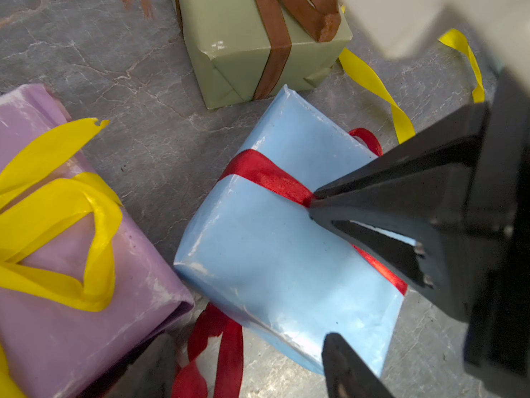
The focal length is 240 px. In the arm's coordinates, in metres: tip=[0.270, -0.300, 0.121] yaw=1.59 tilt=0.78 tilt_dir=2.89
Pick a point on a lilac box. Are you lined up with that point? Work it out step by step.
Lilac box: at (46, 316)
Going straight down, the gripper lands at: (213, 319)
Error right in the image ≈ -0.080 m
Error up in the image ≈ 0.012 m
Image right, in the arm's axes = (cos(yaw), sin(yaw)) = (cos(1.59), sin(1.59)) = (-0.019, 1.000)
Image up, in the arm's axes = (-sin(yaw), cos(yaw)) = (-1.000, -0.019)
Move = error right · image right + error up · image up = -0.080 · (-0.019, 1.000) + 0.012 · (-1.000, -0.019) = (-0.010, -0.080) m
Goal = tip + move = (0.270, -0.300) + (-0.010, -0.080) = (0.260, -0.380) m
Distance to move = √((-0.010)² + (-0.080)²) = 0.081 m
Lined up (within 0.02 m)? 0.081 ≥ 0.02, so no
